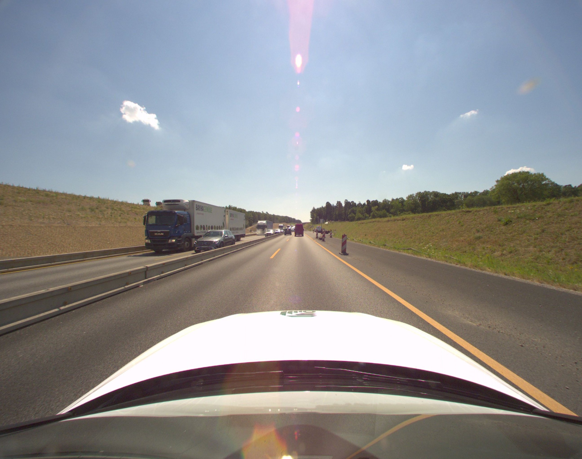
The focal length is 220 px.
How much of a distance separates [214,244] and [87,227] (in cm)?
4139

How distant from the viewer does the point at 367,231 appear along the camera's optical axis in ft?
117

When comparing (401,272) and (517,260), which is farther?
(517,260)

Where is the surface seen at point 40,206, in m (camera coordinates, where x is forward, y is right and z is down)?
(42.14, -49.33, -4.15)

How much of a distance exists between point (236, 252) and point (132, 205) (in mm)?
77501

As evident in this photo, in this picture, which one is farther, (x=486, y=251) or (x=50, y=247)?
(x=50, y=247)

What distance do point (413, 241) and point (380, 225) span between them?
48.0 ft

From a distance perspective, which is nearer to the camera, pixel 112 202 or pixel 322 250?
pixel 322 250

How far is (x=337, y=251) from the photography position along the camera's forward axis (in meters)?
15.2

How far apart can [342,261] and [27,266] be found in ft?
45.1

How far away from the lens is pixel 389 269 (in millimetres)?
8284

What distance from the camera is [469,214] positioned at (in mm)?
17010

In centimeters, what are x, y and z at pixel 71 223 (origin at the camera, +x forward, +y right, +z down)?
(3885, -3996, -83)

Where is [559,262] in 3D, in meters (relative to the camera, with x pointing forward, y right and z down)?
(8.39, 10.20, 1.30)

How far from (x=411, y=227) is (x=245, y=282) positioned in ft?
71.8

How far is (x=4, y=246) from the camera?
85.6 feet

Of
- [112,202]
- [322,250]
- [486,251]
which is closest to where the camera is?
[486,251]

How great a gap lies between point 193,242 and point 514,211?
21850mm

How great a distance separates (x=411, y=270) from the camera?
8000 millimetres

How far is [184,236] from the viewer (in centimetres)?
1595

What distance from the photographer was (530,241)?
10.4 m

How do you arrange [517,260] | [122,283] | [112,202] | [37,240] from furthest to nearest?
[112,202], [37,240], [517,260], [122,283]

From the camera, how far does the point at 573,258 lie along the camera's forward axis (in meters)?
8.15
